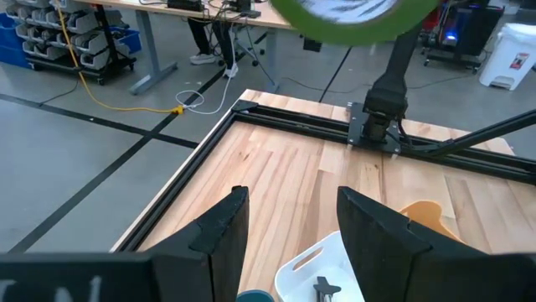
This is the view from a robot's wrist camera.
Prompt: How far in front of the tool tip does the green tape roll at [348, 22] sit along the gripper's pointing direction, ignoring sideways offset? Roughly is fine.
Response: 5 in.

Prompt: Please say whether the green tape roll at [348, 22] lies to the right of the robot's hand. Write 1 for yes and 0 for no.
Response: 1

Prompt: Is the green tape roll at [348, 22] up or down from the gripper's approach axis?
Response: Up.

